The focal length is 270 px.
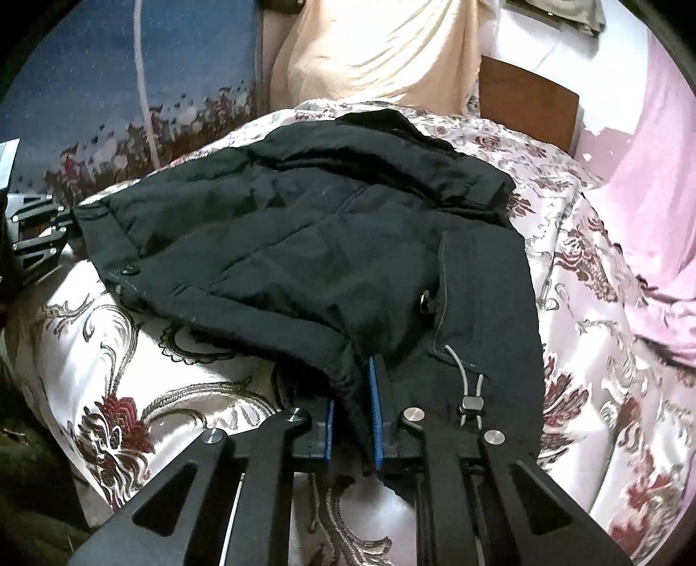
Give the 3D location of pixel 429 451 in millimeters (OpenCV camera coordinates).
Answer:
(21, 41, 60)

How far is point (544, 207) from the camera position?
0.460 meters

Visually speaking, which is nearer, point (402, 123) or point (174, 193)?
point (174, 193)

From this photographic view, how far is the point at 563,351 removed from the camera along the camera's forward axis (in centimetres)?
18.7

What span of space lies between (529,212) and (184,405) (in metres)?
0.601

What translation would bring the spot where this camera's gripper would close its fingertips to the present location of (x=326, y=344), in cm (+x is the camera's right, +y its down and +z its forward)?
(-1.0, -1.7, -2.4)

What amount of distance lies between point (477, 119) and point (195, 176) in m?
1.547

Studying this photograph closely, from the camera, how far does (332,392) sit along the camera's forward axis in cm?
9.4

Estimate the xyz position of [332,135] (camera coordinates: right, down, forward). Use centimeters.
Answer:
(-2.8, -27.6, 40.7)

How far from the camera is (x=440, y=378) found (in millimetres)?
139

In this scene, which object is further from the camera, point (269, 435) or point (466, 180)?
point (466, 180)

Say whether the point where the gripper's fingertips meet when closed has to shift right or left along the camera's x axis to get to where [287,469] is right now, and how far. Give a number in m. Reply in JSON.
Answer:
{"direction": "left", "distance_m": 0.017}

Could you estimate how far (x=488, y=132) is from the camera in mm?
1064

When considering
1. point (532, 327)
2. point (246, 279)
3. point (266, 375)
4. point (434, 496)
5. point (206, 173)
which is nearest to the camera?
point (434, 496)

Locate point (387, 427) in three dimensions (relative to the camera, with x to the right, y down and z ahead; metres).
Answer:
(0.012, 0.039, 0.073)

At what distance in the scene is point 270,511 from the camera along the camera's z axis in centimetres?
4.2

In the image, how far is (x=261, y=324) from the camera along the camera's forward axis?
4.23 inches

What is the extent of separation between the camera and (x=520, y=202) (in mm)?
468

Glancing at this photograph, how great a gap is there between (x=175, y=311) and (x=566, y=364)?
28.6 cm

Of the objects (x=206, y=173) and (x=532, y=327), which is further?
(x=206, y=173)

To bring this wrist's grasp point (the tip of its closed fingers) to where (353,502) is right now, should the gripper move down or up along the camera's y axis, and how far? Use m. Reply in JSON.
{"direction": "down", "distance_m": 0.044}

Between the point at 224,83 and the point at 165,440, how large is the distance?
1390 millimetres

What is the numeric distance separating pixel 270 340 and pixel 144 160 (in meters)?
1.110

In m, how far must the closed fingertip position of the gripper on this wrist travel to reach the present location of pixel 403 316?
0.048

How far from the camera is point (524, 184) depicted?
1.788ft

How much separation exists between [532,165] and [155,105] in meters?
1.413

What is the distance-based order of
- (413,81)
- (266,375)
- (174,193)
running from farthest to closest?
(413,81), (174,193), (266,375)
